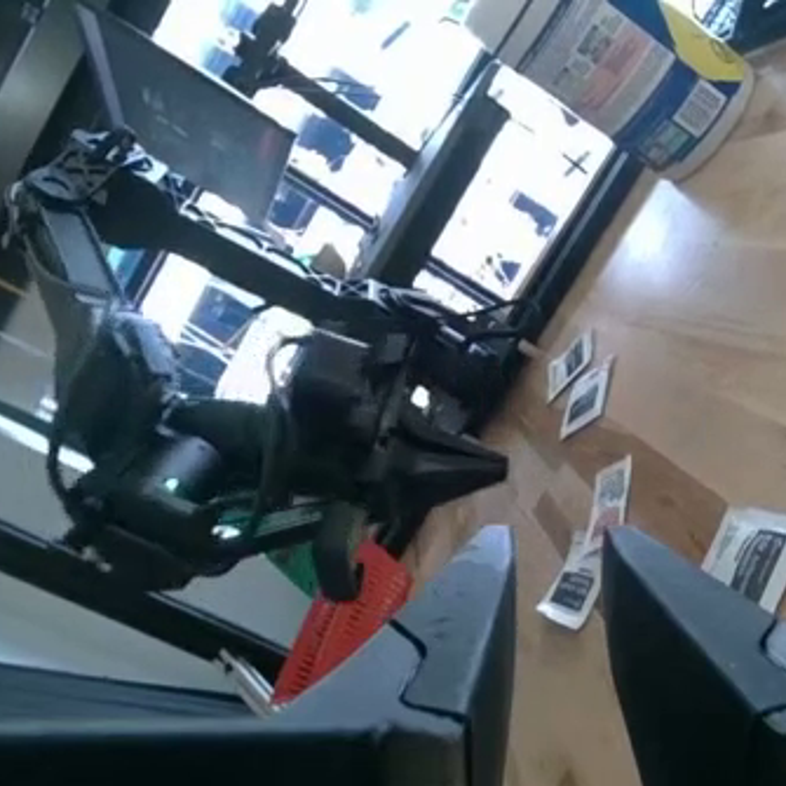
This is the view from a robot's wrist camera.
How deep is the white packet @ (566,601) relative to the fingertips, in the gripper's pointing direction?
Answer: roughly 0.275 meters
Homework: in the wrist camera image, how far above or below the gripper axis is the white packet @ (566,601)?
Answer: down: 0.189 meters
